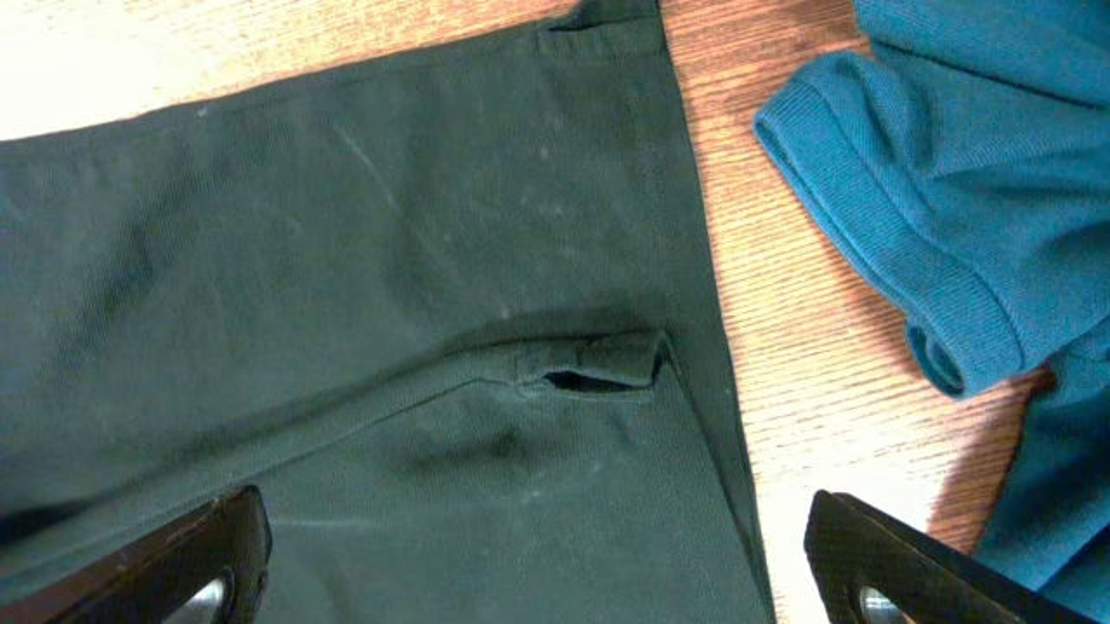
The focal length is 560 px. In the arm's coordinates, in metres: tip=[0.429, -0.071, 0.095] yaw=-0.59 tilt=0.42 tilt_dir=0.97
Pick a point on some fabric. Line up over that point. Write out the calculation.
Fabric: pixel (939, 141)
Going straight down, the gripper lands at: (548, 405)
Error right in the picture ≈ 0.123 m
Error up in the picture ≈ 0.090 m
Picture right, in the arm's axes = (cos(yaw), sin(yaw)) = (cos(-0.59), sin(-0.59)) = (0.831, -0.556)
Picture up, in the arm's axes = (-sin(yaw), cos(yaw)) = (0.556, 0.831)
Move = error right * picture right + error up * picture up = 0.123 * (0.831, -0.556) + 0.090 * (0.556, 0.831) = (0.152, 0.006) m
Target = tip + move = (0.429, -0.071) + (0.152, 0.006) = (0.581, -0.065) m
Distance to move = sqrt(0.152^2 + 0.006^2) = 0.152 m
Lined up before the move (within 0.02 m)? 0.152 >= 0.02, so no
